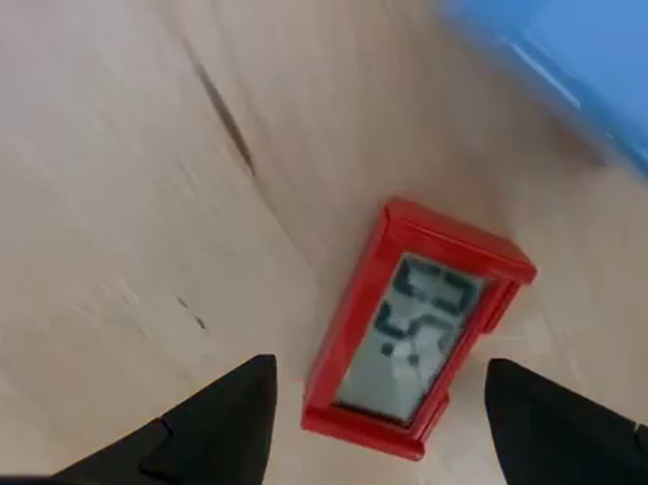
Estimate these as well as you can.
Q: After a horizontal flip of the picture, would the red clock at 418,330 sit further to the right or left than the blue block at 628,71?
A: right
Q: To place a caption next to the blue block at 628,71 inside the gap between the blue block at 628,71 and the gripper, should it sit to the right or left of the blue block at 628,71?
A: left
